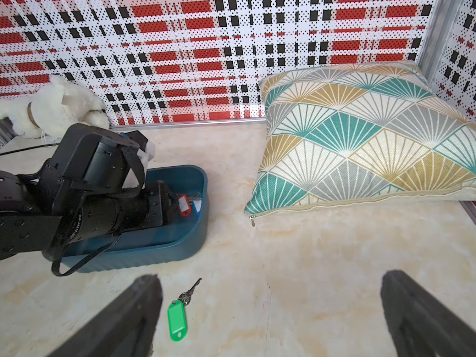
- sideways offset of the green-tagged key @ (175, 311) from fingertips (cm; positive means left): 13.6
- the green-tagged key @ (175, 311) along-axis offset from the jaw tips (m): 0.149
